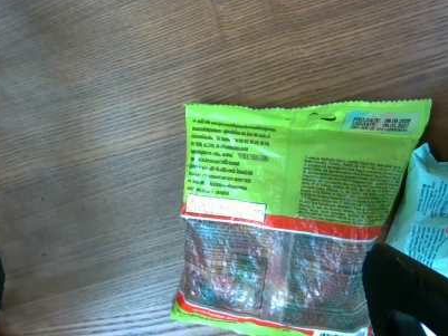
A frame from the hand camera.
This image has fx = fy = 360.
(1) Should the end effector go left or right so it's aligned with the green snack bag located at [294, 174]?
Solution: right
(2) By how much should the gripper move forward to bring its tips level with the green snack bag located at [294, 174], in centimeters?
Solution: 11.7
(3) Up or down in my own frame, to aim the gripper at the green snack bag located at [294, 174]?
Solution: down
